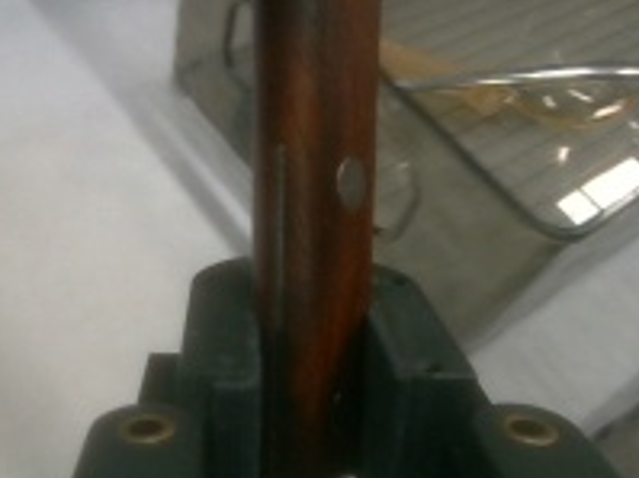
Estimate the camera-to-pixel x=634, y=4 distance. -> It's roughly 14.5 in from the lens.
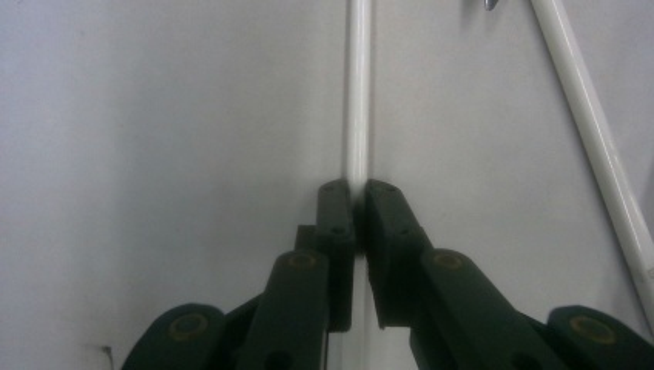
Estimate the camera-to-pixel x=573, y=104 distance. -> It's roughly 4.1 in from the lens.
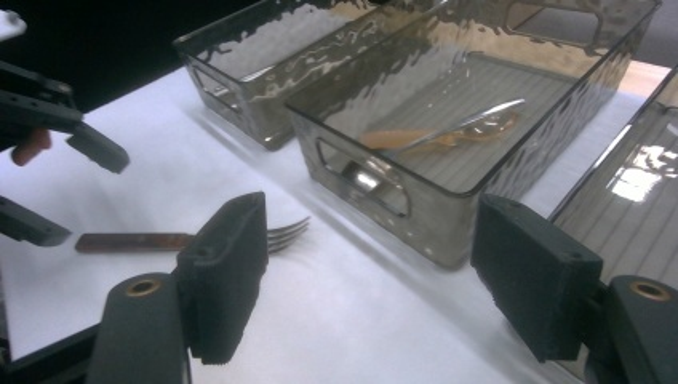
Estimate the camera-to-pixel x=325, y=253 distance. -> It's roughly 9.8 in from the lens.
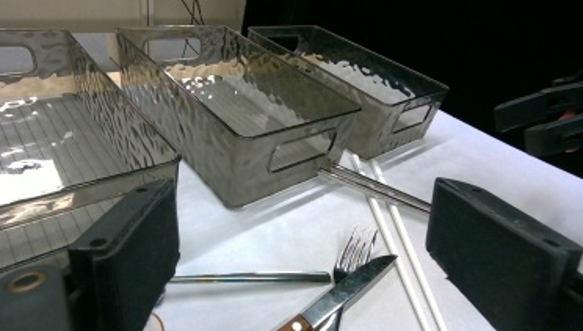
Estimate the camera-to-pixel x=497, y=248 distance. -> It's roughly 3.0 in from the lens.
